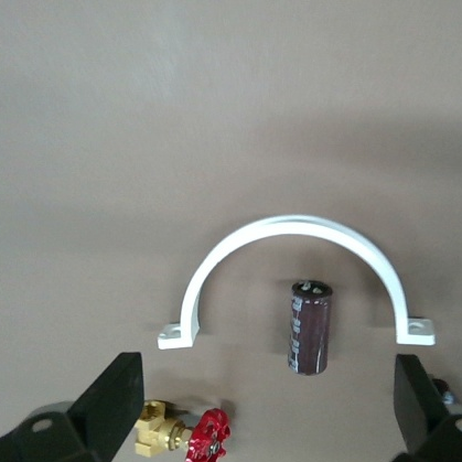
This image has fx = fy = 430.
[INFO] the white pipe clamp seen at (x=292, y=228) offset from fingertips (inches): right by 0.3, up by 1.7, forward by 5.0
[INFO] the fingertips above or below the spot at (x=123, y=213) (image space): below
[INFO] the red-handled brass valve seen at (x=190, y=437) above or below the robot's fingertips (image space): below
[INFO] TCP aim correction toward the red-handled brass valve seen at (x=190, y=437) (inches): left by 2.6, down by 4.4
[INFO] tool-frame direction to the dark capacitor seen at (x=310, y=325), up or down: down
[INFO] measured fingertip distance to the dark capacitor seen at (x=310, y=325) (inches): 5.4
